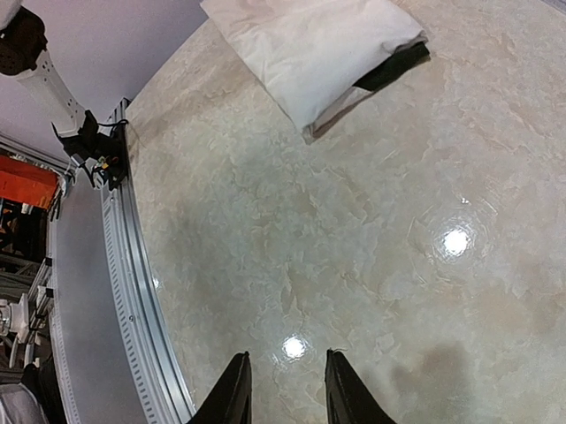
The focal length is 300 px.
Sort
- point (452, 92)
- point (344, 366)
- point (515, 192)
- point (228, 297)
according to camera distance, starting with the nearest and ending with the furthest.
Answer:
point (344, 366), point (515, 192), point (452, 92), point (228, 297)

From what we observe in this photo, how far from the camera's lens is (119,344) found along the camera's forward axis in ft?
1.464

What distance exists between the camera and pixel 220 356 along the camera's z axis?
1.093 feet

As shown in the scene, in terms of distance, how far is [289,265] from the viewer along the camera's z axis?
12.64 inches

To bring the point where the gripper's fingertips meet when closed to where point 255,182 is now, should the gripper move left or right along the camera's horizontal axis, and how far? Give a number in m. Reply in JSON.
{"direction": "left", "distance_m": 0.038}

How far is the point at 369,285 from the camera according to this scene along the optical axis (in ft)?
0.887

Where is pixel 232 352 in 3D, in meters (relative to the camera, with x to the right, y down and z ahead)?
(-0.062, 0.168, 0.327)

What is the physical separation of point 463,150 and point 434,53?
13.5 cm

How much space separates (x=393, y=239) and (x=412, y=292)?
0.053 metres

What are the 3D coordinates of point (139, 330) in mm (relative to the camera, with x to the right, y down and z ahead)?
(-234, 193, 422)

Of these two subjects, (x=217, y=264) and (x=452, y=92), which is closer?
(x=452, y=92)

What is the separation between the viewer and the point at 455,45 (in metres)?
0.284

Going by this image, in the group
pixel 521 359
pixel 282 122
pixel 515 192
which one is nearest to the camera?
pixel 521 359

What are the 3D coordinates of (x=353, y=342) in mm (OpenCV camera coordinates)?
(65, 124, 262)

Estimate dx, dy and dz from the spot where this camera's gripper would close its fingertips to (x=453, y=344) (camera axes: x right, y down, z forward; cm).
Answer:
(14.4, 6.2, 12.2)

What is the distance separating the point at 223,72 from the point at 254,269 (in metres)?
0.360

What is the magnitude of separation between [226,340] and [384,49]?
0.391 m

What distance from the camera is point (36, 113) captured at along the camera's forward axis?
2.105 ft

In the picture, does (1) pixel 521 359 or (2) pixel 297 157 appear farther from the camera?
(2) pixel 297 157

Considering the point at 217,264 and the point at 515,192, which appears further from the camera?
the point at 217,264

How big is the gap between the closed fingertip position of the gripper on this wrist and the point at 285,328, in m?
0.221

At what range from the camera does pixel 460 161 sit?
0.254 meters

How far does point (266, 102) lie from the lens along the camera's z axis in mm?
413

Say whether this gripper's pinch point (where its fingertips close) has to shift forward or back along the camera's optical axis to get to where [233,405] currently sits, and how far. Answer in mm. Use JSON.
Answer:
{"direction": "back", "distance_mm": 30}

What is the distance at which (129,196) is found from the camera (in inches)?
21.65

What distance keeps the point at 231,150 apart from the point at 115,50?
0.528 meters

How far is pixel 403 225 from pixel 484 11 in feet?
1.008
